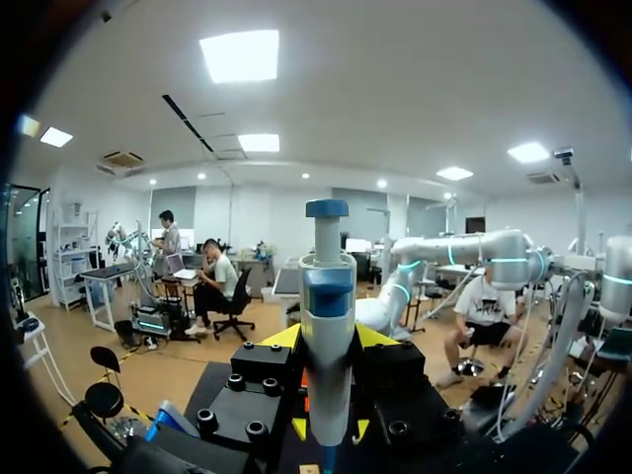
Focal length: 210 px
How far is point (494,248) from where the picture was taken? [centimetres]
47.0 centimetres.
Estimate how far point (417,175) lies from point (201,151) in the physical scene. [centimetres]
430.4 centimetres.
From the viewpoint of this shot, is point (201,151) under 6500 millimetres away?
Yes.
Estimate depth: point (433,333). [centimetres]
247.5 centimetres.
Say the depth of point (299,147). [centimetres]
309.8 centimetres.
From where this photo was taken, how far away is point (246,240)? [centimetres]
499.2 centimetres.
